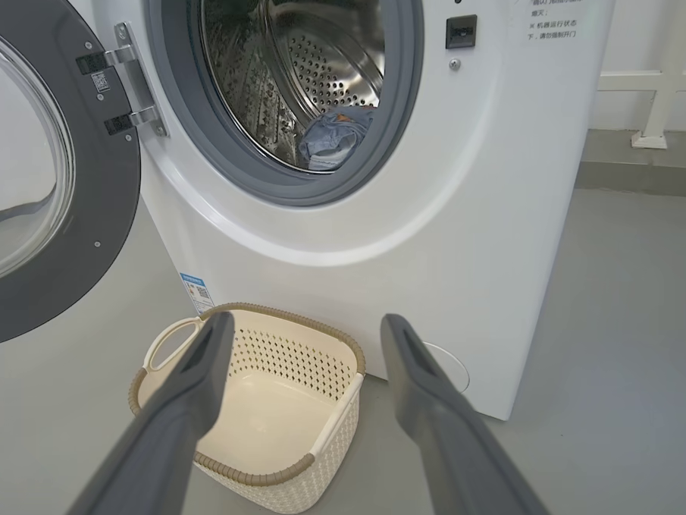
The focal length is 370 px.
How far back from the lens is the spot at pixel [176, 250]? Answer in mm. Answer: About 614mm
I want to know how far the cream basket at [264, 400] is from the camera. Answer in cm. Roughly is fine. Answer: About 56cm
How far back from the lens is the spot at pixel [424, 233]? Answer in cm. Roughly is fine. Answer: About 38cm
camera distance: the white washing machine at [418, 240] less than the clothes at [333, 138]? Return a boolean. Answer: True
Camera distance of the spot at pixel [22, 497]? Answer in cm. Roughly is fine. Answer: About 45cm
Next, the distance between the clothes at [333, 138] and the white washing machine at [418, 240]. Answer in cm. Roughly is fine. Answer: About 21cm
